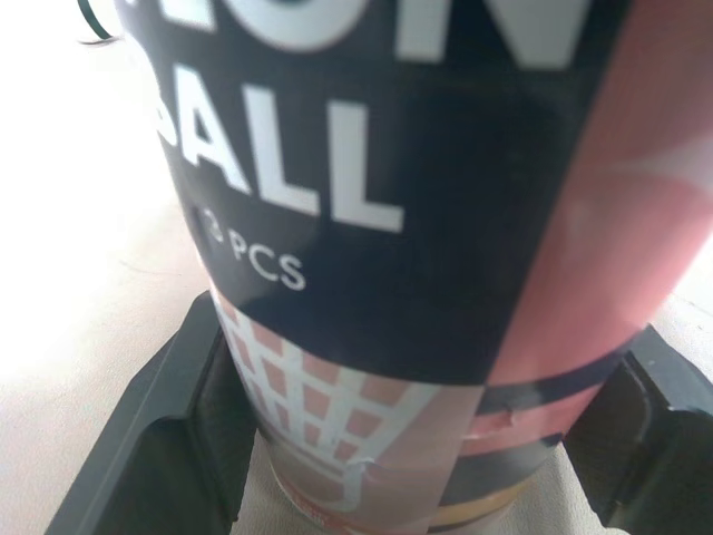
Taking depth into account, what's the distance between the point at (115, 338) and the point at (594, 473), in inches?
~4 in
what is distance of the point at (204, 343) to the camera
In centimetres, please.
Maybe 6 cm.
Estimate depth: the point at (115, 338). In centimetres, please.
It's about 10 cm away.
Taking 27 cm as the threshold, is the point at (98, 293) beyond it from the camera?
no
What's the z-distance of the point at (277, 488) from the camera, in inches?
It's about 3 in away.
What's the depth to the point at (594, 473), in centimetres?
The depth is 7 cm.
